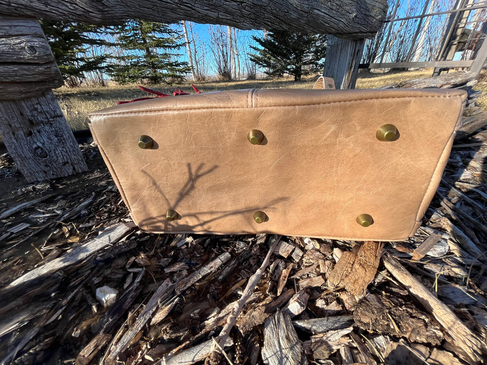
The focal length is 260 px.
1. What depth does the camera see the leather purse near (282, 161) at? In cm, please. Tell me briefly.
Around 24.9 centimetres.
